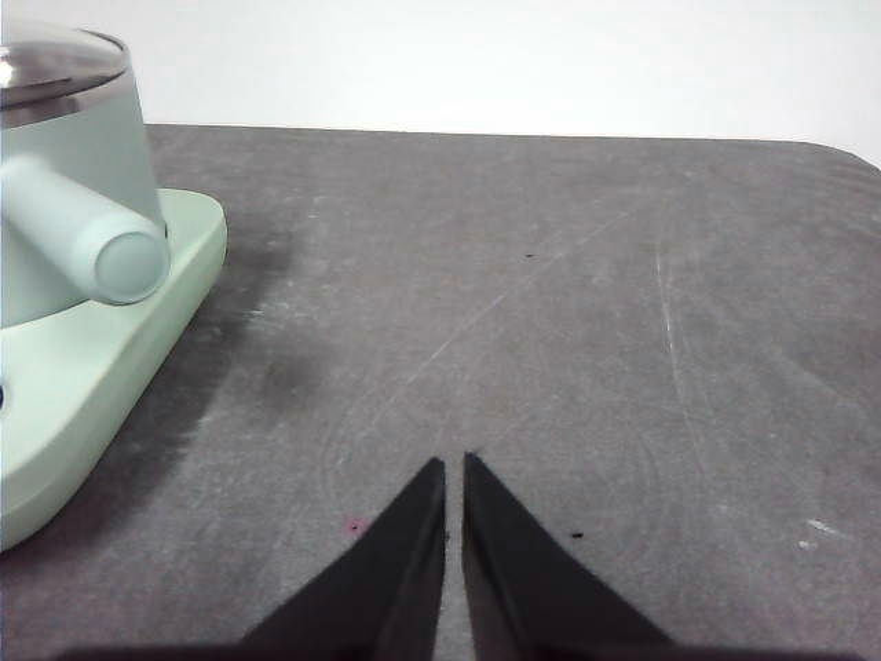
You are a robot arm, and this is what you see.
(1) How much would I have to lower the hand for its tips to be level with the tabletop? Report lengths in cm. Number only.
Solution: 11.5
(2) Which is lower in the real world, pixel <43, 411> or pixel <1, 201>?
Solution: pixel <43, 411>
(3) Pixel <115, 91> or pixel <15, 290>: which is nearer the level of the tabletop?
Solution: pixel <15, 290>
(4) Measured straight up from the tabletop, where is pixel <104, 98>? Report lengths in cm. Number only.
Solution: 13.5
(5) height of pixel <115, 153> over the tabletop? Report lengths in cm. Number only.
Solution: 11.2
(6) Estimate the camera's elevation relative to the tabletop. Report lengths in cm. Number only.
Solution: 20.9
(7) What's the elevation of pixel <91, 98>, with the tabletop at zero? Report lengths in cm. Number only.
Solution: 13.7
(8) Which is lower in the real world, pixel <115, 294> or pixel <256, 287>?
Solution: pixel <256, 287>
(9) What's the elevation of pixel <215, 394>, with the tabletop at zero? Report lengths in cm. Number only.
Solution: 0.0
